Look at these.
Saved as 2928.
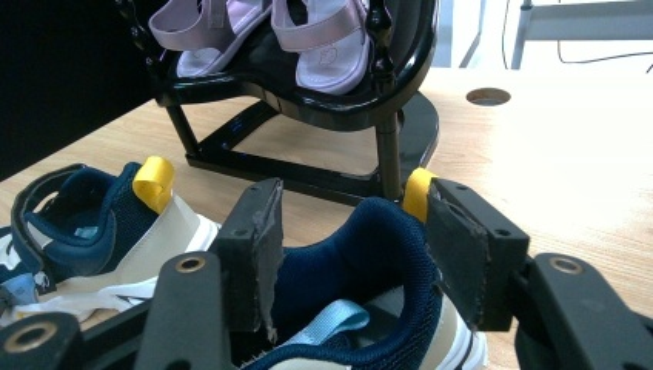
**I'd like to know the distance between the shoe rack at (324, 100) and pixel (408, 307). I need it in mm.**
151 mm

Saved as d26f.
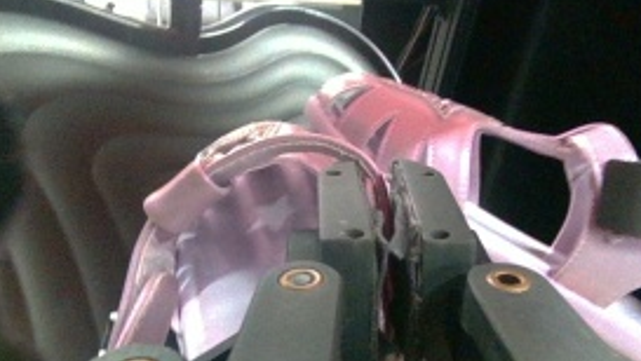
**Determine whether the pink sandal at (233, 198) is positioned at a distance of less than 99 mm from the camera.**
nope

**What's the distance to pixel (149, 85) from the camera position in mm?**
251 mm

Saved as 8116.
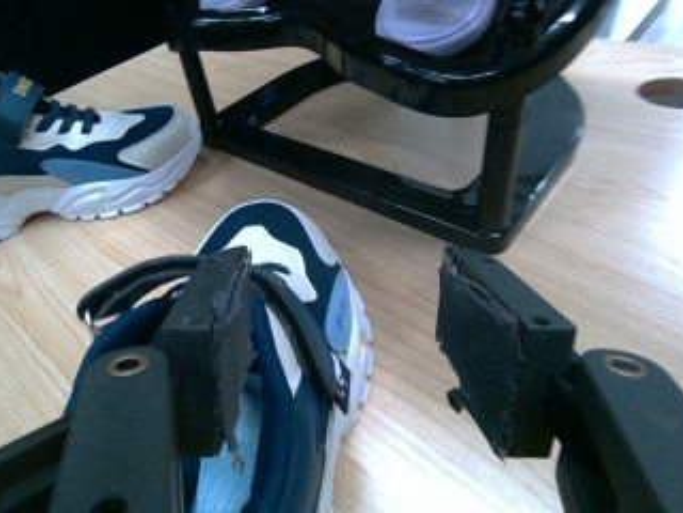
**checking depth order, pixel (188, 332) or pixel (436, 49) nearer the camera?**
pixel (188, 332)

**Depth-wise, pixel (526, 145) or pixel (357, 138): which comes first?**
pixel (526, 145)

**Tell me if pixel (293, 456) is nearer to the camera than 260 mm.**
yep

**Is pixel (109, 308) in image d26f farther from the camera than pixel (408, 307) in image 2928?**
yep

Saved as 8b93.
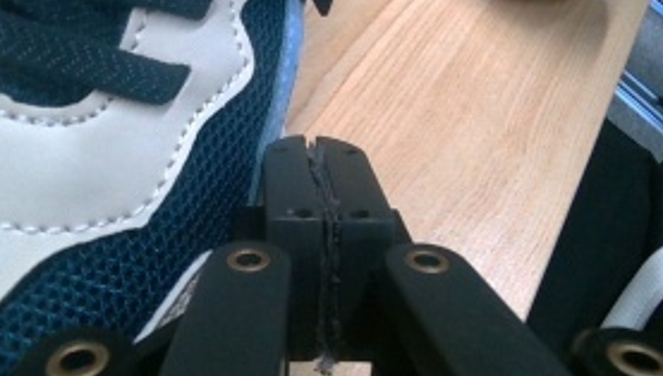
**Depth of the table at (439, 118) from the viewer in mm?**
173 mm

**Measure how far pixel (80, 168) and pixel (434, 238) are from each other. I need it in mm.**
99 mm

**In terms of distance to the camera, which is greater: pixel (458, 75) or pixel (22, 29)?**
pixel (458, 75)

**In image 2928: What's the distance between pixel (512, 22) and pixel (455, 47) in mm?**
259 mm

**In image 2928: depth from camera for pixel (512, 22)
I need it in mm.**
1539 mm

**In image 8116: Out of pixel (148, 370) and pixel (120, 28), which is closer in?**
pixel (148, 370)

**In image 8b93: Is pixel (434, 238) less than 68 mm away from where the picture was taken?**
nope

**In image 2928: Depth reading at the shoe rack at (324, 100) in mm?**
230 mm

